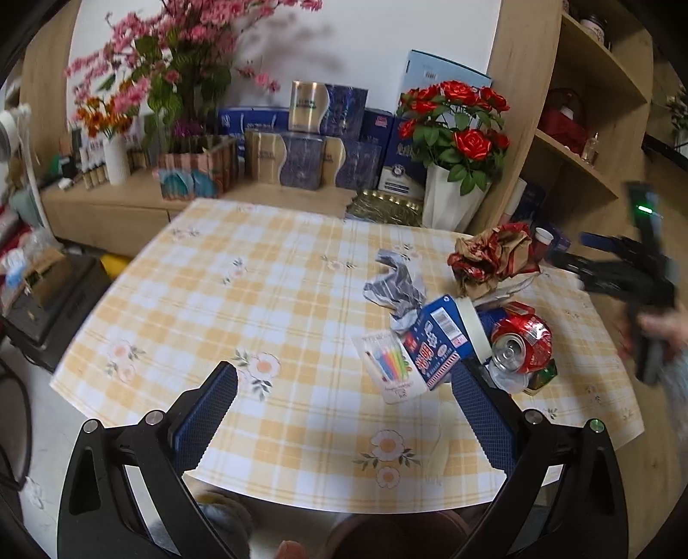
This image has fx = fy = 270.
### From this vantage point, how far off is the blue carton located at 434,344? I need it in mm. Roughly is fine.
295

### What is the true 3D distance from the gold tray located at 383,207 to the tape roll located at 475,327? I need it in mm. Roughly is fine.
555

### Depth of the crumpled red-brown paper bag located at 495,262 from the viewer? I need it in mm. Roughly is fine.
319

### Does the point at 178,172 fall at a range of less than 1000 millimeters from the camera?
yes

### What's the depth of the candle packet located at 389,366 in this frame? I need it in mm. Roughly is fine.
333

### How far does the camera sit from the gold tray located at 383,207? I need it in mm. Roughly is fine.
744

### How far away does the silver wrapper located at 394,288 sit from the point where this was shot? I need it in mm. Roughly is fine.
376

### What depth does the camera see the yellow checked tablecloth located at 267,301 at? I need it in mm. Roughly is fine.
381

